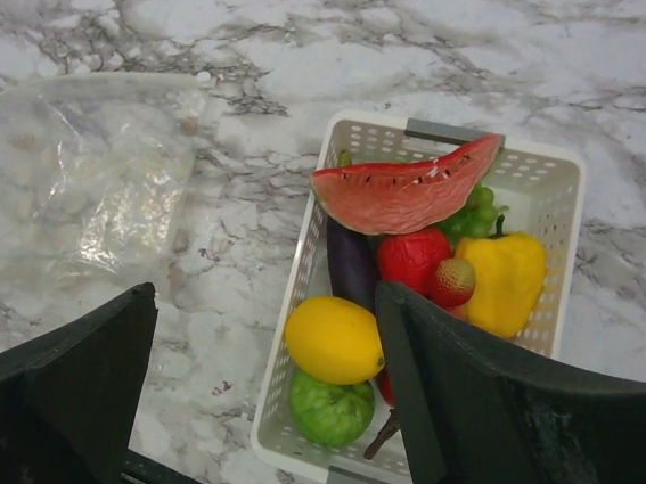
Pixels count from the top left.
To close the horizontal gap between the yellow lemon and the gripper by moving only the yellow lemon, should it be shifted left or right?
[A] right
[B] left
[B] left

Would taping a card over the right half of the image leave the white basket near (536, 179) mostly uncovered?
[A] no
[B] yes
[A] no

